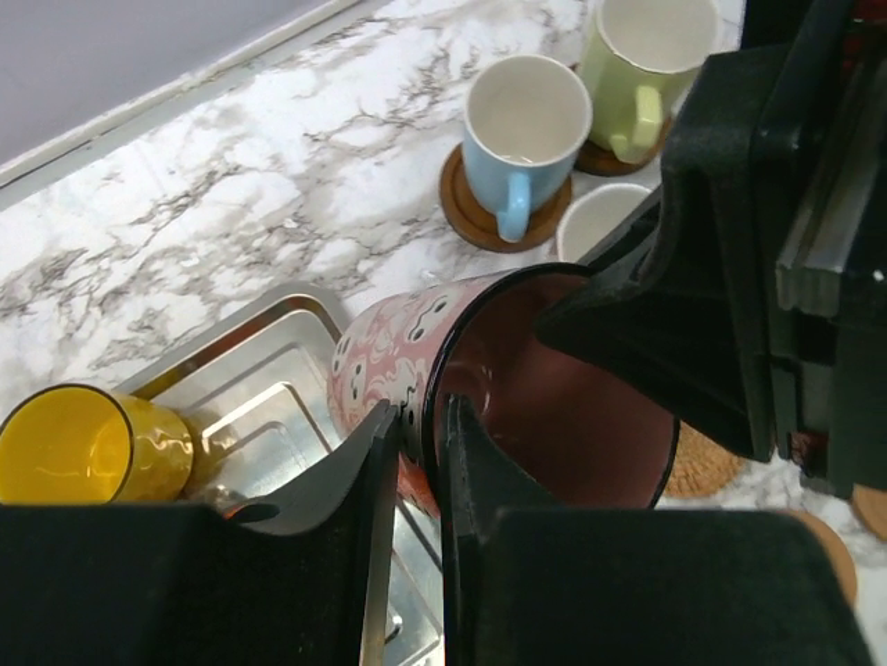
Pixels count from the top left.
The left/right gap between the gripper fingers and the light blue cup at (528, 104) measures 6.6cm right.
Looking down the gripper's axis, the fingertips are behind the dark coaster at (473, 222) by 27.2cm.
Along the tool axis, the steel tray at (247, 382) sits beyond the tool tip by 16.3cm.
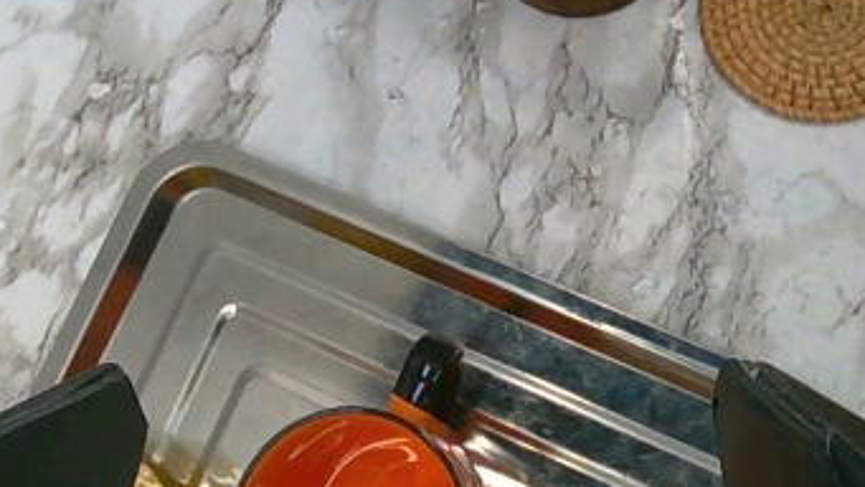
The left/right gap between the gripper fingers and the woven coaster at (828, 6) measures 16.7cm right.
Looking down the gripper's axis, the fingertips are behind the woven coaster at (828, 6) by 28.5cm.
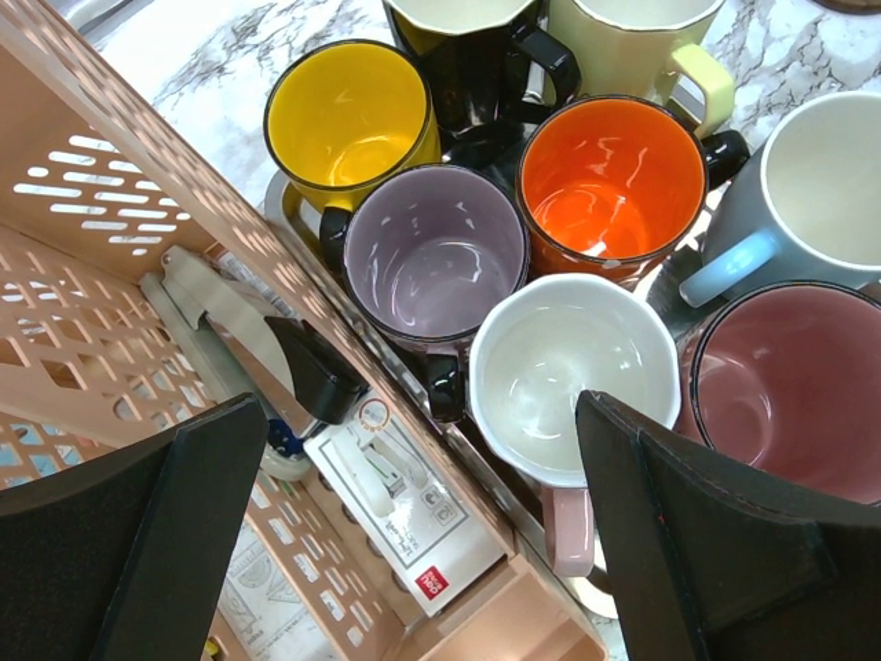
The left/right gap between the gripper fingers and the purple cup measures 0.3cm right.
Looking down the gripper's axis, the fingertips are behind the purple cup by 17.1cm.
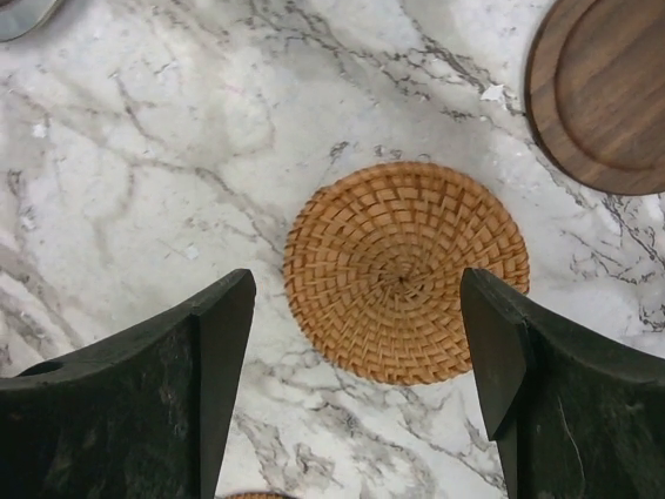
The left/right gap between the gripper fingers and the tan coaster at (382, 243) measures 0.9cm right.
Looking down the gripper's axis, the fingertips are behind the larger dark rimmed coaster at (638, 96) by 6.1cm.
